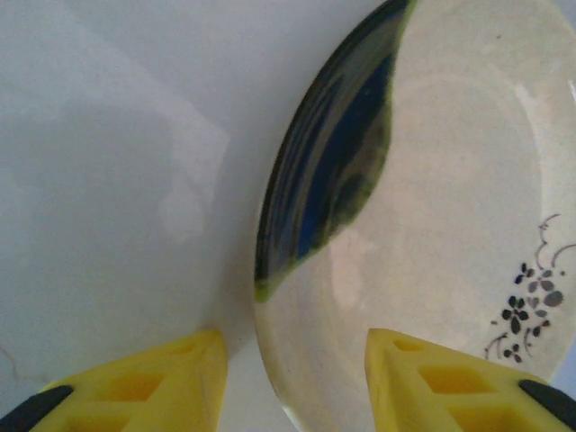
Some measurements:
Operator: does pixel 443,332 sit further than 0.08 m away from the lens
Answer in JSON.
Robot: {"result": true}
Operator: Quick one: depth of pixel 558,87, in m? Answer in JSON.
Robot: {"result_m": 0.120}
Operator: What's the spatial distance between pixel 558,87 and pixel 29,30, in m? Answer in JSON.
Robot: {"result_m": 0.151}
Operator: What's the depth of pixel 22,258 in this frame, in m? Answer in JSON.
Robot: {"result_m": 0.069}
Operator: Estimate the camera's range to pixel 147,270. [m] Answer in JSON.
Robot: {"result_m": 0.080}
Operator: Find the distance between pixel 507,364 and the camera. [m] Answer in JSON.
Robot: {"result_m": 0.137}
